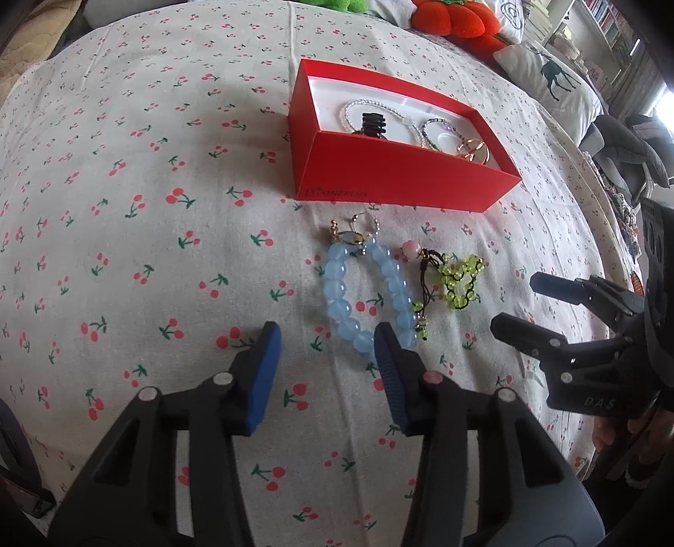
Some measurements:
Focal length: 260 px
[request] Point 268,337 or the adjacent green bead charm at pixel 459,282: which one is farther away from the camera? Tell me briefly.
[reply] Looks like the adjacent green bead charm at pixel 459,282.
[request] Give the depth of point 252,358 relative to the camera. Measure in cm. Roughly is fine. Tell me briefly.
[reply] 9 centimetres, roughly.
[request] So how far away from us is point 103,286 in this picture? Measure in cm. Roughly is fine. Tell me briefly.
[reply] It's about 10 centimetres away.
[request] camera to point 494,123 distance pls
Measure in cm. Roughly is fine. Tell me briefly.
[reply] Around 32 centimetres.
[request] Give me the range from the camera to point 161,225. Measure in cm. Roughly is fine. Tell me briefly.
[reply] Estimated at 12 centimetres.
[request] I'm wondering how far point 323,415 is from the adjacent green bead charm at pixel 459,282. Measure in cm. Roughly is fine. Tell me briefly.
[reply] About 12 centimetres, straight-line.
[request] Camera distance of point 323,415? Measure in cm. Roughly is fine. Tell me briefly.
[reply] Looks like 11 centimetres.
